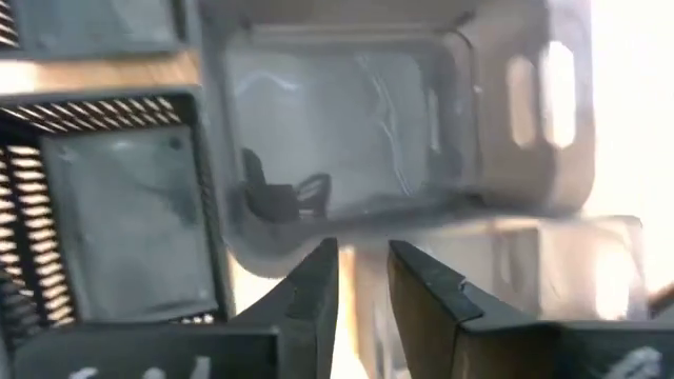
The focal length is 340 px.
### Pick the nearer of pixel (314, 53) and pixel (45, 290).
pixel (45, 290)

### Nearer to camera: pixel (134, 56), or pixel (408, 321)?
pixel (408, 321)

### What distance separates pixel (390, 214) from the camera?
26.9 centimeters

